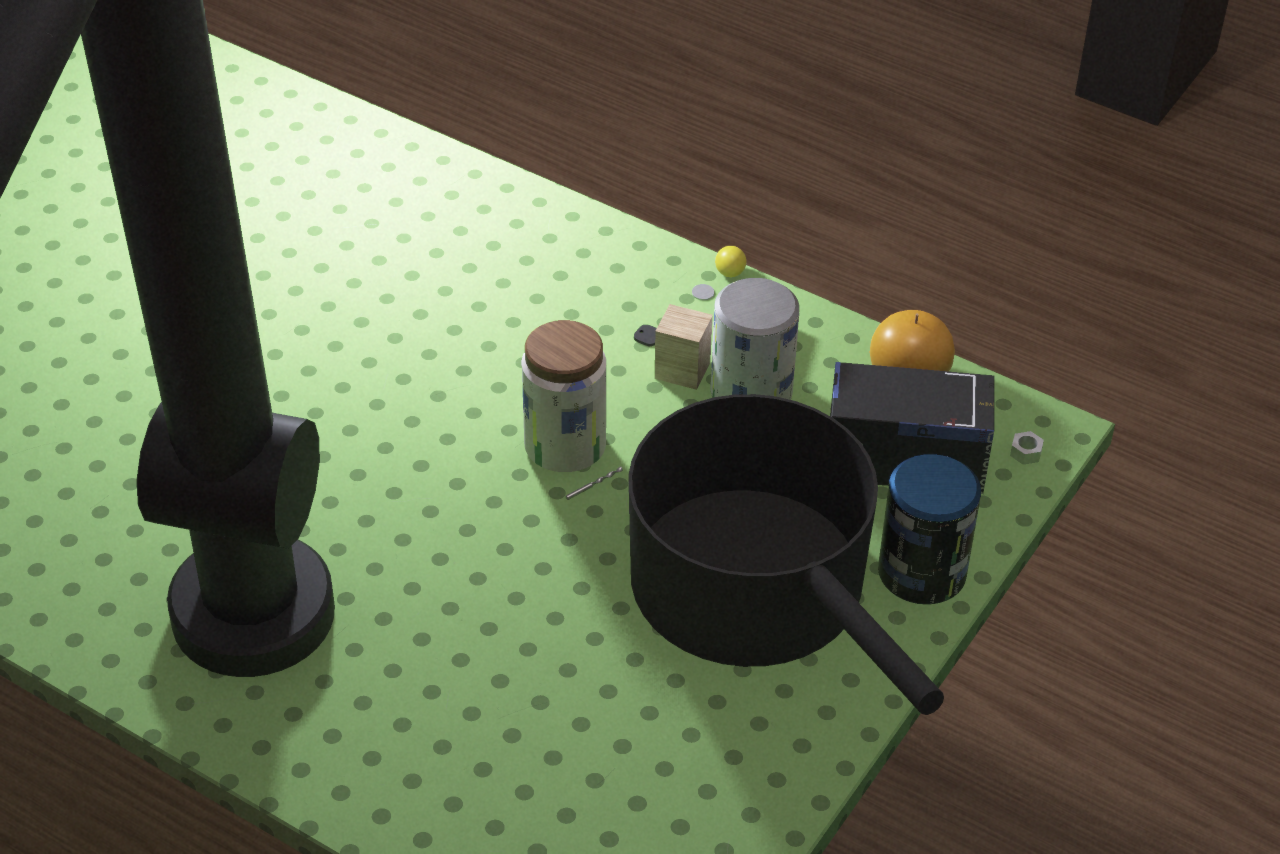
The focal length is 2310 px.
Operator: how far apart the pot @ x=758, y=518 and the box @ x=916, y=414
Robot: Roughly 0.16 meters in a straight line.
Operator: What's the distance to the pot @ x=758, y=518 from the camera position?
Robot: Roughly 1.97 meters from the viewpoint.
Operator: What's the as-the-crow-flies distance from the ball @ x=730, y=261 to the coin @ x=703, y=292?
Robot: I get 0.04 meters.
Operator: What is the distance between the camera and the ball @ x=730, y=261?
Robot: Estimated at 2.17 meters.
Operator: Range to the coin @ x=703, y=292?
Robot: Estimated at 2.17 meters.
